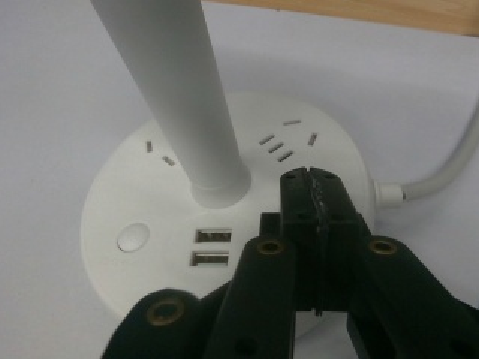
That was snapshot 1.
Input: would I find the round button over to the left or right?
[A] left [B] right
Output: [A] left
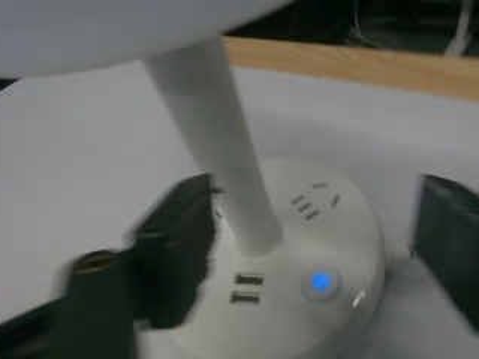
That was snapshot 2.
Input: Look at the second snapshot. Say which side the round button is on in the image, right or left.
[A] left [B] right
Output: [B] right
